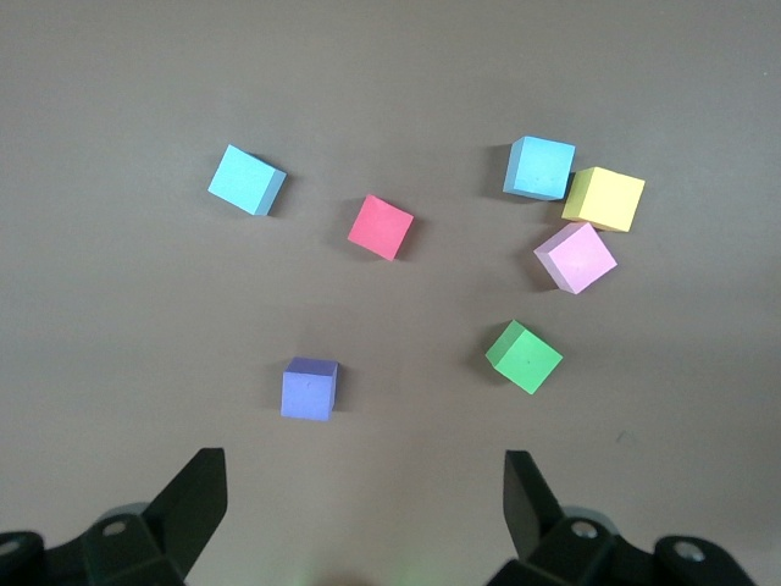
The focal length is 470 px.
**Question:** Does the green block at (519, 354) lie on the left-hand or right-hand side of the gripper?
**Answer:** right

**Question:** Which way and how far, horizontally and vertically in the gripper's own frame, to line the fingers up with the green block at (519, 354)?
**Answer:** 6.3 inches to the right / 1.7 inches down

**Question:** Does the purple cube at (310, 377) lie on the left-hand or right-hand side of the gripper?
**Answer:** left

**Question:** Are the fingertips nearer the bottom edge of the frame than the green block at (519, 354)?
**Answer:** yes

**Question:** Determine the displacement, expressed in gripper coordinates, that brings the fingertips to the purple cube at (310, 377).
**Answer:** 3.7 inches to the left / 2.9 inches down / 16.3 inches forward

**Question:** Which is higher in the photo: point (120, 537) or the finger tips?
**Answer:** the finger tips

